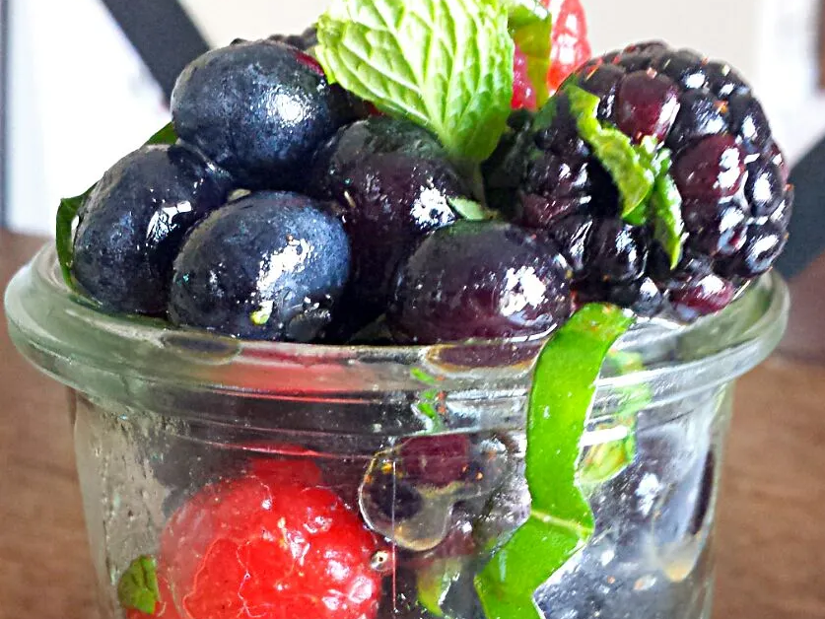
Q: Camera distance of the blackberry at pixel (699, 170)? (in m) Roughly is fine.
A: Looking through the camera, the blackberry at pixel (699, 170) is about 0.20 m away.
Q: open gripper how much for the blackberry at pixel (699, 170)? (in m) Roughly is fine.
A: A grasp on the blackberry at pixel (699, 170) requires a jaw opening of about 0.02 m.
